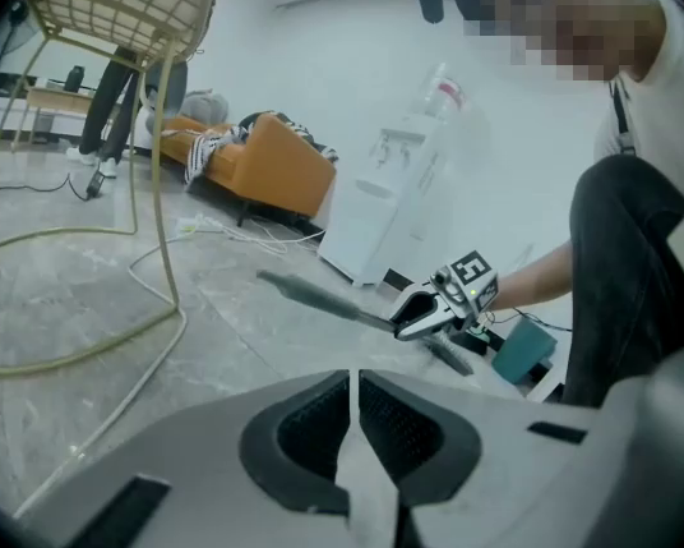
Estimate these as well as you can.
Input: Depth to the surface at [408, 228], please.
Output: Around 97.9 centimeters.
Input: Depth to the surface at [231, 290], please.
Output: Around 45.0 centimeters.
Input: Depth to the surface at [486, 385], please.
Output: Around 56.4 centimeters.
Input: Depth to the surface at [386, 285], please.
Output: Around 118.2 centimeters.
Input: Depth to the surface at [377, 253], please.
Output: Around 87.0 centimeters.
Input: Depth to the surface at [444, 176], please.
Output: Around 101.7 centimeters.
